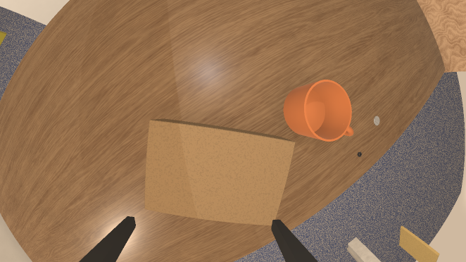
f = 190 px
> pointing at the mug: required horizontal and vertical move
Answer in cm. Reply in plain English.
Go 21.0 cm to the right and 8.8 cm up.
> Relative to my fingertips, how far to the side is the coin in cm? Reply in plain English.
38.4 cm to the right, roughly.
> Q: lateral offset of the spot at column 189, row 58 from the end effector's fingertips. Answer in cm. Reply in plain English.
Best guess: 3.1 cm to the left.
> How far must you still advance to be level with the mug in cm? Reply in plain English.
That'd be 20.1 cm.
